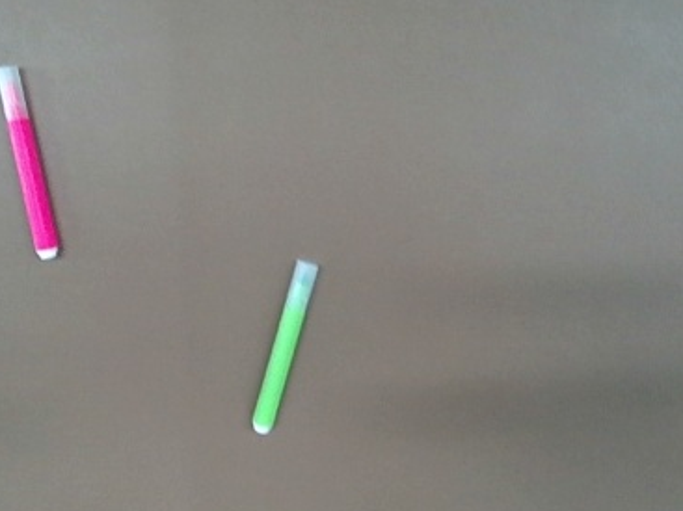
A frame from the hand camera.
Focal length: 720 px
[request] I'd like the distance from the camera to pixel x=248, y=194.
1: 0.15 m 2: 0.51 m 3: 0.28 m
[reply] 2
[request] I'd like the distance from the camera to pixel x=268, y=199.
1: 0.51 m 2: 0.24 m
[reply] 1
[request] How far do you reckon pixel x=326, y=461 is from pixel x=248, y=194?
1: 0.21 m 2: 0.32 m
[reply] 1
[request] Could you tell me how far apart pixel x=268, y=199 and pixel x=250, y=129 really are?
1: 0.22 m 2: 0.05 m 3: 0.10 m
[reply] 2
[request] Give me the range from the camera to pixel x=471, y=67.
1: 0.07 m 2: 0.27 m 3: 0.51 m 4: 0.14 m
[reply] 3
[request] How far back from the lens is pixel x=250, y=129?
1: 1.06 m 2: 0.50 m
[reply] 2
[request] How far does the camera sit from pixel x=633, y=439?
1: 0.56 m 2: 0.89 m
[reply] 1
[request] camera to pixel x=326, y=461 distance pls
1: 0.80 m 2: 0.37 m 3: 0.55 m
[reply] 3
